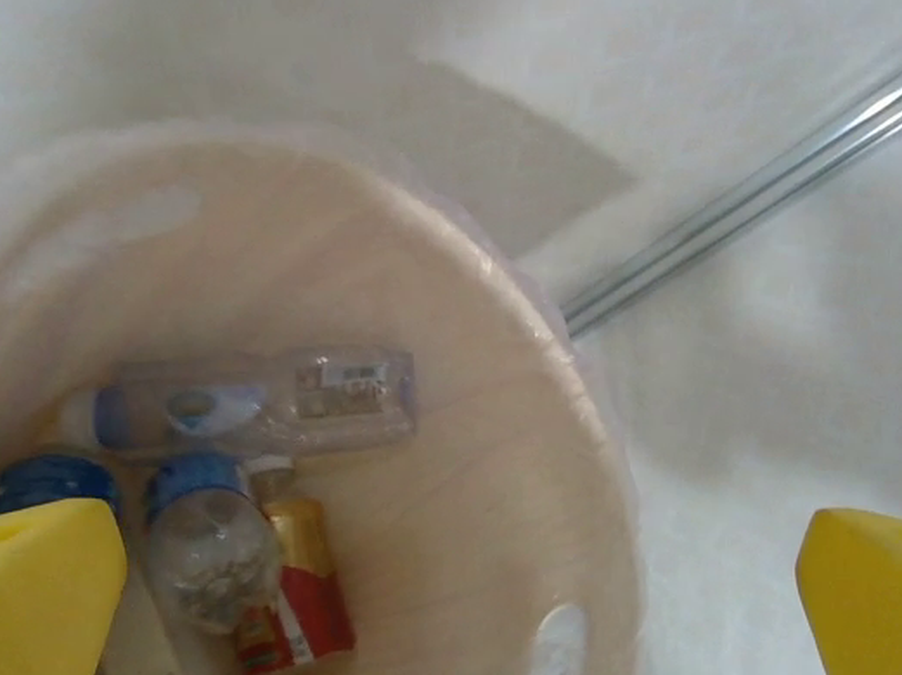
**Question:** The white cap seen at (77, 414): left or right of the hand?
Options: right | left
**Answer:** left

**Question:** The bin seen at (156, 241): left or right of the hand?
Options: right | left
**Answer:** left

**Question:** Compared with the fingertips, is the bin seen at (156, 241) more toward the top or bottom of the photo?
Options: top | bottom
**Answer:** top

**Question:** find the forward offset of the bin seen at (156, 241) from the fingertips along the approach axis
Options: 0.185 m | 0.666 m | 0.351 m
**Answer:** 0.185 m

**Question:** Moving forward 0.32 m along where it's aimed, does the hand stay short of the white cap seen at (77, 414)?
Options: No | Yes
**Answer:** No

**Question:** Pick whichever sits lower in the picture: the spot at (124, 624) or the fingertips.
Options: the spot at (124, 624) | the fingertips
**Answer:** the spot at (124, 624)

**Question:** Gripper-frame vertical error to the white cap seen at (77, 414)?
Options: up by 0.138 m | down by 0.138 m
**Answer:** down by 0.138 m

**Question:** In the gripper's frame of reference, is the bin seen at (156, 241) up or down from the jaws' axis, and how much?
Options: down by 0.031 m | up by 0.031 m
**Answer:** down by 0.031 m

